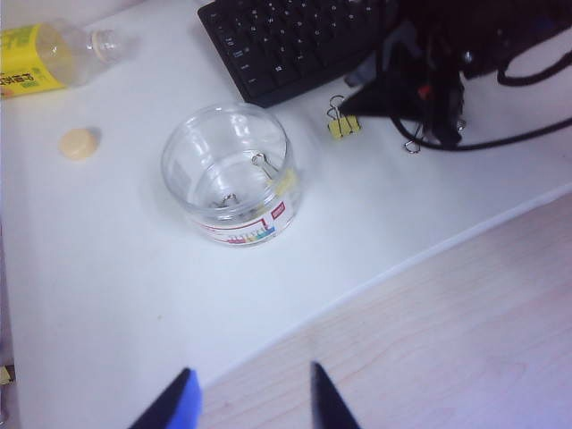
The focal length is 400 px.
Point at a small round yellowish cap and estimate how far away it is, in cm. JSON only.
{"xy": [77, 144], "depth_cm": 40.4}
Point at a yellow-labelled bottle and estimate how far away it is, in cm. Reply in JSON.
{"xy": [40, 61], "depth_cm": 41.8}
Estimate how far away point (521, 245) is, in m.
0.365
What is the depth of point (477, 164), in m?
0.343
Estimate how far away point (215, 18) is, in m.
0.427
